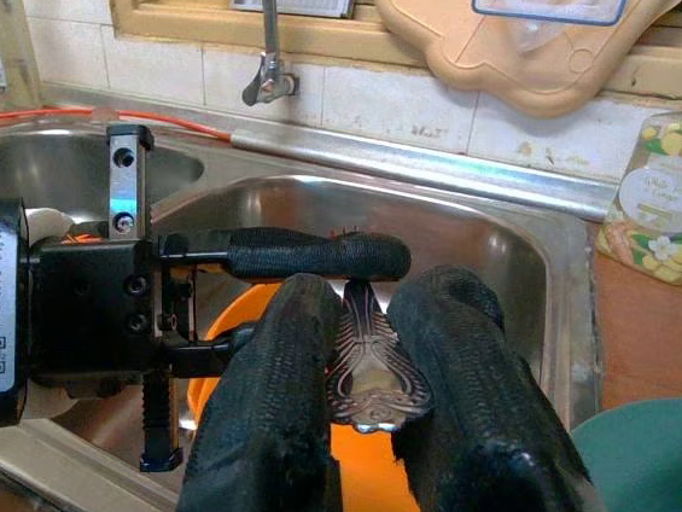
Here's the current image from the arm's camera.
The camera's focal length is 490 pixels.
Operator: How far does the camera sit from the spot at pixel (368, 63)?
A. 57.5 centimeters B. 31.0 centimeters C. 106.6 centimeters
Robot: A.
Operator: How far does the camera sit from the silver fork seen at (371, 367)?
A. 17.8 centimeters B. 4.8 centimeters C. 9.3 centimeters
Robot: C.
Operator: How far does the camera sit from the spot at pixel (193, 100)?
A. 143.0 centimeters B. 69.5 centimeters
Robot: B.
